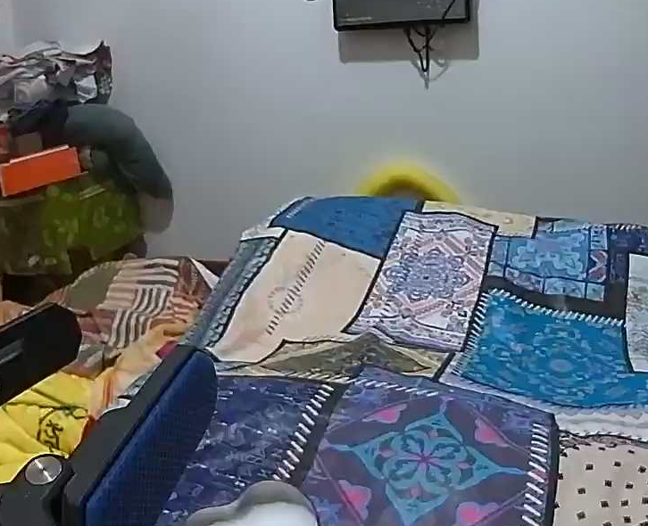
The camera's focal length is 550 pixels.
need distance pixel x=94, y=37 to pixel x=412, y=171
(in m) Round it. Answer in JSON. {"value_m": 1.33}
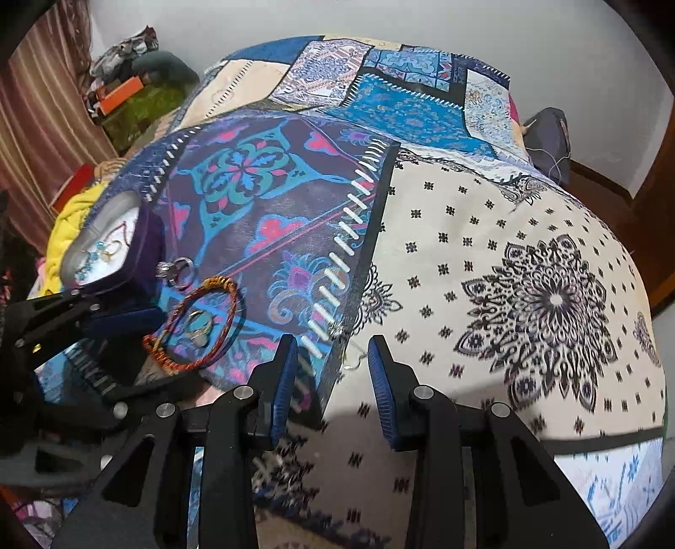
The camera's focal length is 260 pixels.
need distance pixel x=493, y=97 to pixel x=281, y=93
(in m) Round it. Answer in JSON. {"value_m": 0.46}
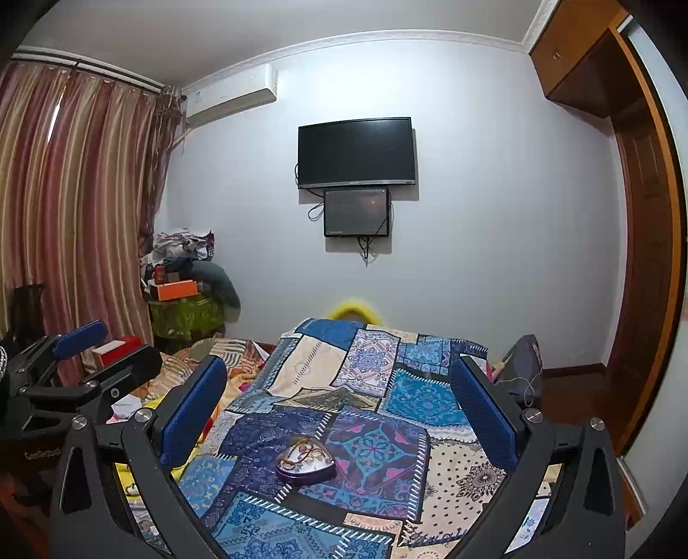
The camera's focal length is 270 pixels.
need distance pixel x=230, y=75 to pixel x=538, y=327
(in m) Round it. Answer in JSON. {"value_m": 3.10}
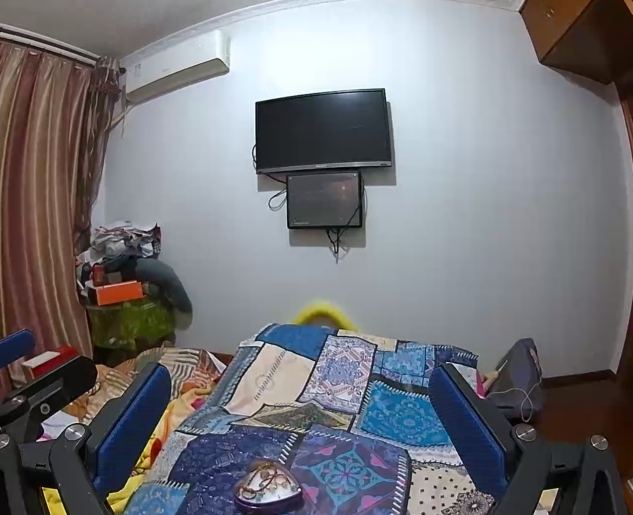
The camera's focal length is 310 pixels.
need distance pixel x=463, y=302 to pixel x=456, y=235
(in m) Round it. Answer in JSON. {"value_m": 0.36}
